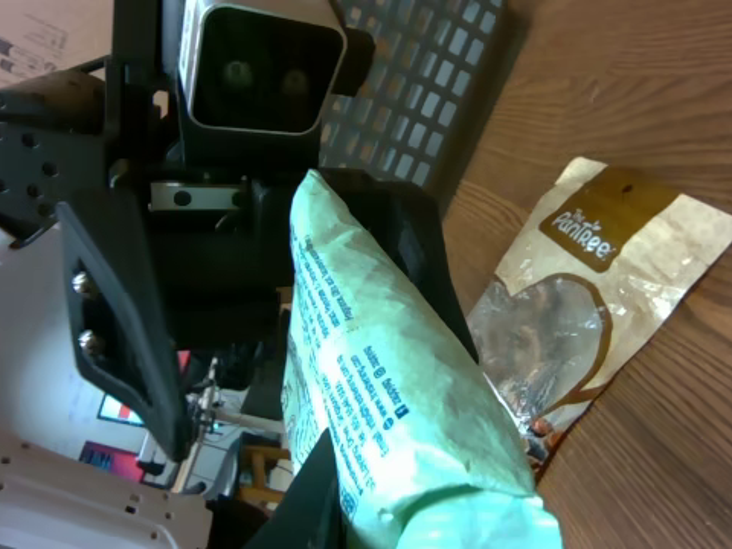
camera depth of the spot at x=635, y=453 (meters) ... 0.249
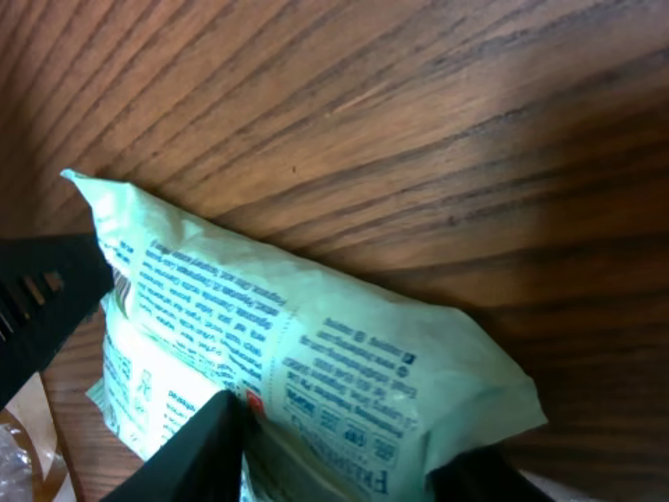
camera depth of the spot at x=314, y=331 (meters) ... 0.084
